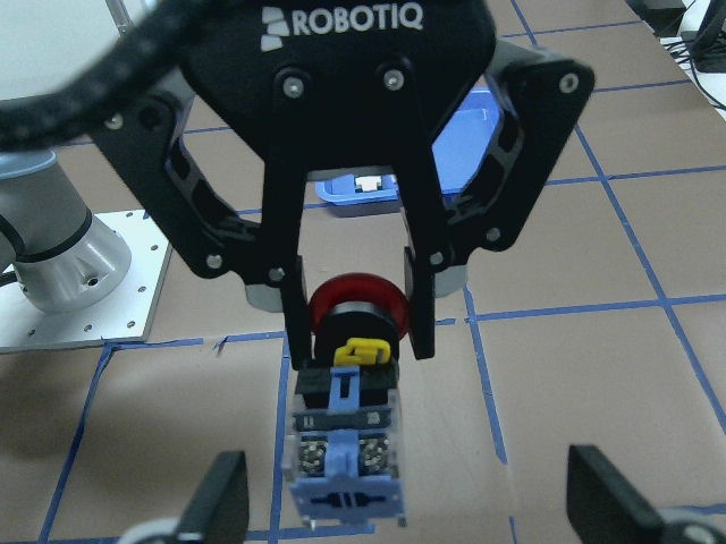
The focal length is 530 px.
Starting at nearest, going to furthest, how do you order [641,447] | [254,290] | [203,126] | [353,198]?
[254,290] < [641,447] < [353,198] < [203,126]

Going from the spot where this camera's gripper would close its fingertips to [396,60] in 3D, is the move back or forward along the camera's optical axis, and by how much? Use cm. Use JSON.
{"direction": "back", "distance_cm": 1.9}

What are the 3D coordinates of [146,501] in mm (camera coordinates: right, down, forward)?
(-234, 246, 563)

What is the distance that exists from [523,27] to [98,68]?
3.936 feet

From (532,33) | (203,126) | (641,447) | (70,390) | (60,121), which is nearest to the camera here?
(60,121)

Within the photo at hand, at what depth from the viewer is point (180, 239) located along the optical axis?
164mm

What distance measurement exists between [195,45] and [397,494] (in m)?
0.14

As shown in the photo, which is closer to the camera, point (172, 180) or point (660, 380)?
point (172, 180)

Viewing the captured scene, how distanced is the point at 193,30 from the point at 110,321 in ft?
2.20

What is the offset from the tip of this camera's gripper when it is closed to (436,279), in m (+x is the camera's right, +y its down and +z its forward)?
(0.013, -0.055, 0.026)

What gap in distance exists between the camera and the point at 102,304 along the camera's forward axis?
0.73 m

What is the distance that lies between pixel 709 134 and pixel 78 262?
0.98 m

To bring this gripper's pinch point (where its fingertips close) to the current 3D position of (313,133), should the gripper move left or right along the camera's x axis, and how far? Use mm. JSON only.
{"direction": "left", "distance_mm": 26}

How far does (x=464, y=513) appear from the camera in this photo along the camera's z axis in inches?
20.64

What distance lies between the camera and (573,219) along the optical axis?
0.77 m

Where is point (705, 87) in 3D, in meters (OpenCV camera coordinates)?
(0.639, -0.347, 0.987)

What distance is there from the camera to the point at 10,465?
60.3 centimetres

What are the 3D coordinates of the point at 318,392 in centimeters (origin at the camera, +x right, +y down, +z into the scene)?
(-1.5, 3.9, 17.1)

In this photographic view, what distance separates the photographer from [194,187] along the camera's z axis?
6.33 inches

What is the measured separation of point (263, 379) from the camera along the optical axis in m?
0.65

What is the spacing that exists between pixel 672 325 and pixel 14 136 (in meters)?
0.69

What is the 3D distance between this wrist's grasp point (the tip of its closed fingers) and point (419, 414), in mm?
451

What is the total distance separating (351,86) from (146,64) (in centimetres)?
5.2

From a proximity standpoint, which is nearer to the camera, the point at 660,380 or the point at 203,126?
the point at 660,380

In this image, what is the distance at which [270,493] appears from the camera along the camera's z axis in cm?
55.6

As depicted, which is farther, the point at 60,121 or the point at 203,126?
the point at 203,126

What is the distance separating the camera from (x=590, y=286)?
2.256 feet
